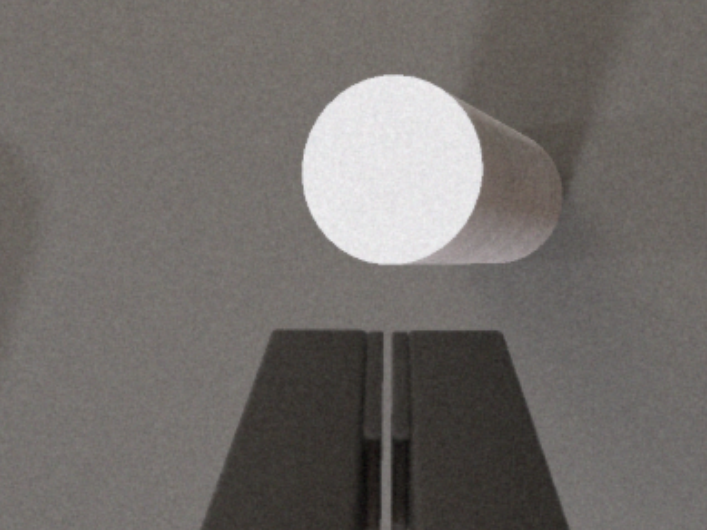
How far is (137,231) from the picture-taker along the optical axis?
26.4cm

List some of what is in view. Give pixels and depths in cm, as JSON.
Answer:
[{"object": "cylinder", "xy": [426, 178], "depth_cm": 16.2}]

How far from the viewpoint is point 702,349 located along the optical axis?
0.217 m

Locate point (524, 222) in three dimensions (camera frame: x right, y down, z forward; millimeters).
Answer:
(32, -8, 197)

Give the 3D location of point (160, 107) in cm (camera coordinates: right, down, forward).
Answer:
(-4.7, -3.9, 26.2)

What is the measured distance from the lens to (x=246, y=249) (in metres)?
0.254

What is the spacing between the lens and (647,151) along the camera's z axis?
0.724ft

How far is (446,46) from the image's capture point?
0.775 ft

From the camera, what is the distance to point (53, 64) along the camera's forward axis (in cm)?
27.3

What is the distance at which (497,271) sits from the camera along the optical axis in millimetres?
232

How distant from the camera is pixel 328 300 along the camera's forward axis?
24.6 centimetres
